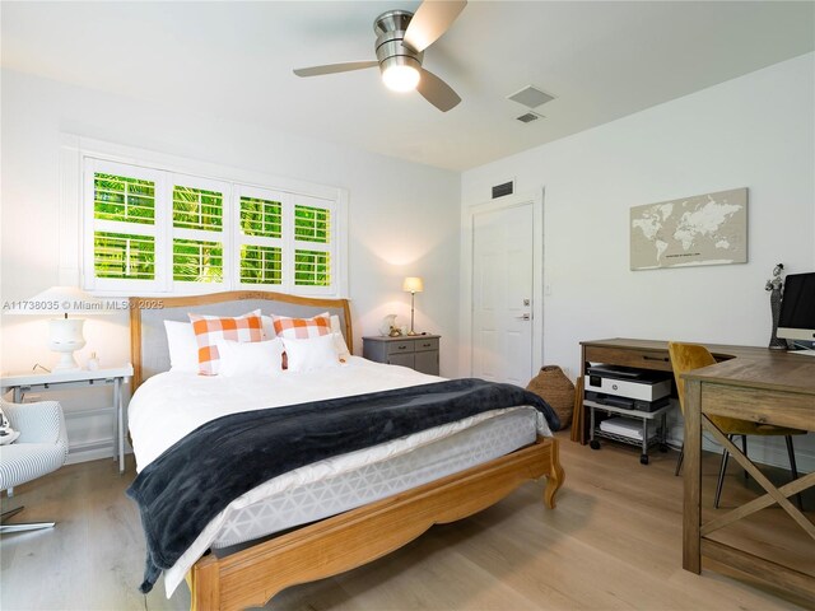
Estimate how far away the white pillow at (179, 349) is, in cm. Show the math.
Edges: (178, 321), (185, 372)
Physical size ≈ 38.3 cm
Size in pixels = √((185 - 178)² + (372 - 321)²) = 51 px
Focal length ≈ 410 px
Depth = focal length × physical size / size in pixels = 410 × 38.3 / 51 = 307.9 cm
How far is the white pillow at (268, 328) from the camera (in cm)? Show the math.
Edges: (266, 315), (270, 339)
Physical size ≈ 20.9 cm
Size in pixels = √((270 - 266)² + (339 - 315)²) = 24 px
Depth = focal length × physical size / size in pixels = 410 × 20.9 / 24 = 357.0 cm
